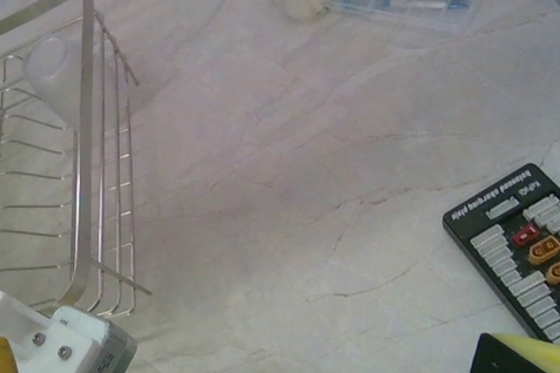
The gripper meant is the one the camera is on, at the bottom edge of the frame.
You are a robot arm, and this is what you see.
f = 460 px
> How much reach is still needed along the approach axis to get level with the black connector board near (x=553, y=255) in millimeters?
158 mm
> In the photo, does the black connector board appear to the left of the hand? (yes/no)
No
